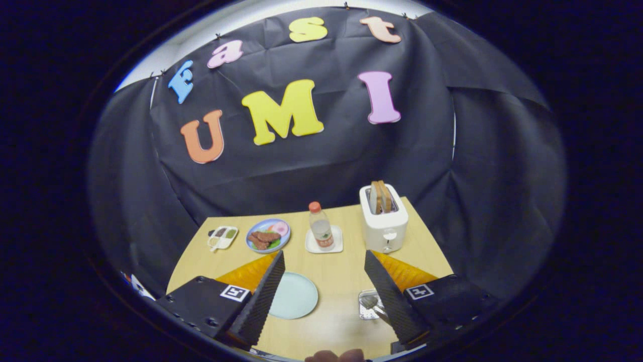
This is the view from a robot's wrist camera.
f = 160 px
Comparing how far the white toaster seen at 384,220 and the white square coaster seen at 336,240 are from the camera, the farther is the white square coaster.
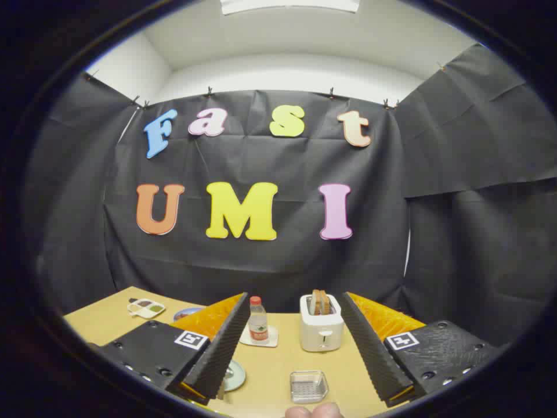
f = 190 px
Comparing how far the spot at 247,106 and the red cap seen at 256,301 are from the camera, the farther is the spot at 247,106.
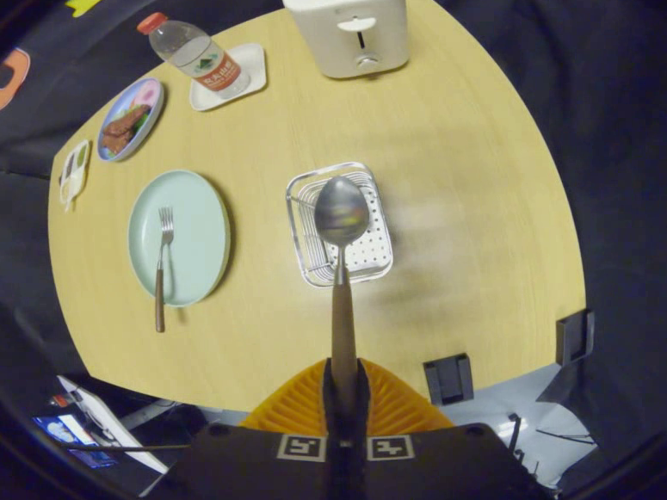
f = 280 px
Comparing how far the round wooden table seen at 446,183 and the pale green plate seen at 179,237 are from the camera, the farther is the pale green plate.
